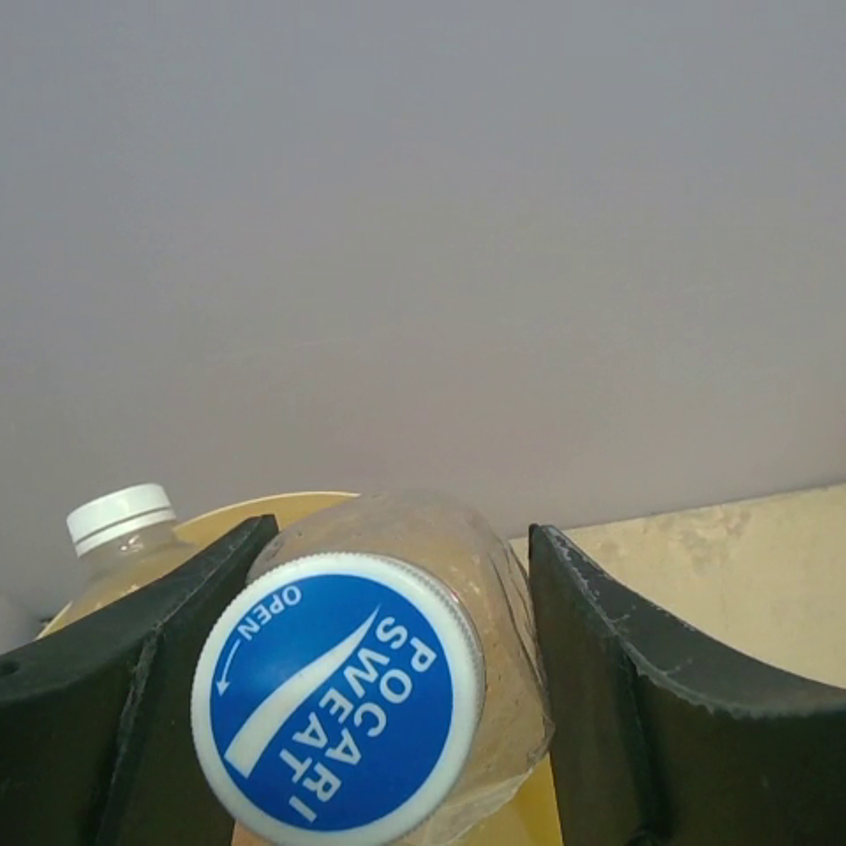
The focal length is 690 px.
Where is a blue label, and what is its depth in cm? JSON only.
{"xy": [333, 688], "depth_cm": 8.5}
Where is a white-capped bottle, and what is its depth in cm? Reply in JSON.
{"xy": [369, 705], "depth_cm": 8.4}
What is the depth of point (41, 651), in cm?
8.1
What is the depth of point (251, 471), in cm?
47.2
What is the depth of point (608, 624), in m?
0.091
